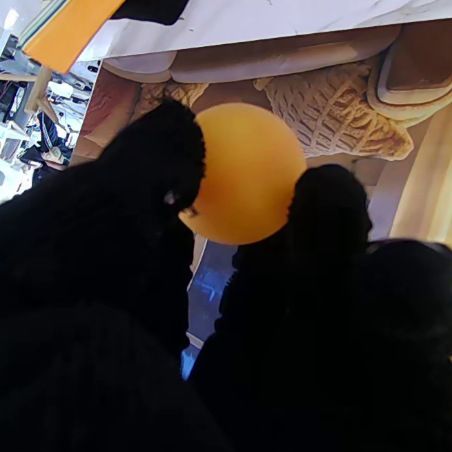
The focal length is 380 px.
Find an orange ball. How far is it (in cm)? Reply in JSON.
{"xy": [253, 149], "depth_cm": 10.9}
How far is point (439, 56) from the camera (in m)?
0.491
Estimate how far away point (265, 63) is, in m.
0.661
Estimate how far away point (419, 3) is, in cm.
40.7
